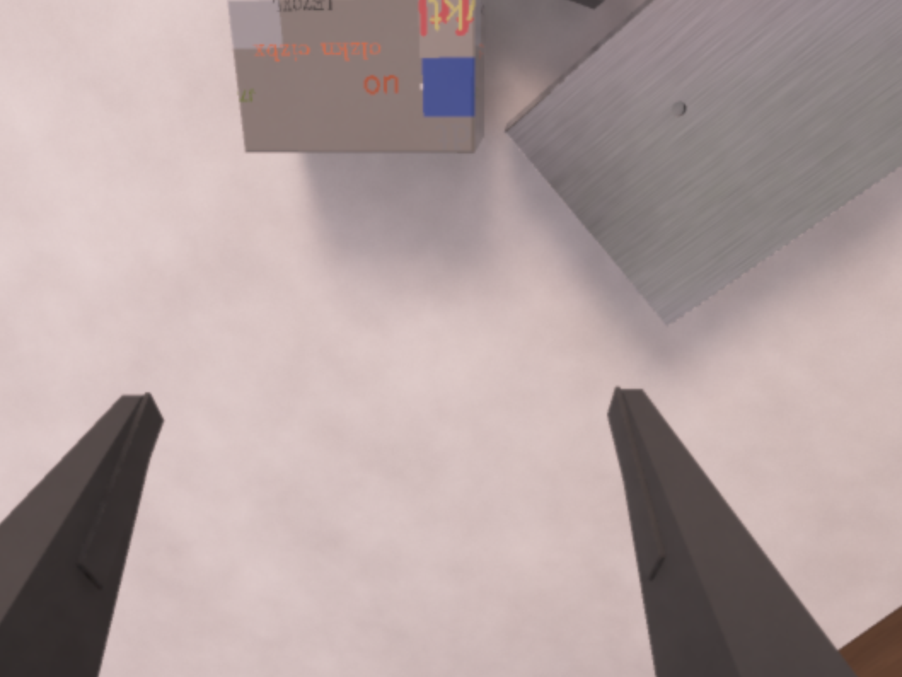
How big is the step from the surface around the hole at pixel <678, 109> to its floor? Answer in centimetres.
0.3
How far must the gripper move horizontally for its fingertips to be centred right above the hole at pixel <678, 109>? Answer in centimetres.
8.4
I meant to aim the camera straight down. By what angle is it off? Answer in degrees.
24
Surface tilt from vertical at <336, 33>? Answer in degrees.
90
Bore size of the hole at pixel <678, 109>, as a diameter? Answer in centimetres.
0.5
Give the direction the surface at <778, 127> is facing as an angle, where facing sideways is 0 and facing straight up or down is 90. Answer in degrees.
90
